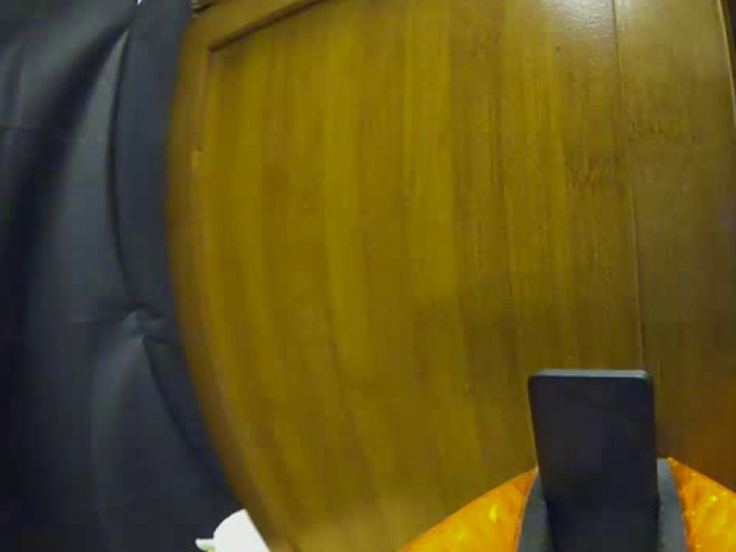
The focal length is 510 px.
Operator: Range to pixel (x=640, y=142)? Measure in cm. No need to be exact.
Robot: ~11 centimeters
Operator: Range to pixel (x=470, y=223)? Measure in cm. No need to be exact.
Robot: ~15 centimeters
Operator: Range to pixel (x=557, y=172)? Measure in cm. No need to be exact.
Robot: ~13 centimeters
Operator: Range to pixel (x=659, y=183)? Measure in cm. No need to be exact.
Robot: ~11 centimeters
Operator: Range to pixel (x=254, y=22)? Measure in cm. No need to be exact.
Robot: ~20 centimeters
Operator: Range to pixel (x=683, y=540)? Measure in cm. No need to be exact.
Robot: ~8 centimeters
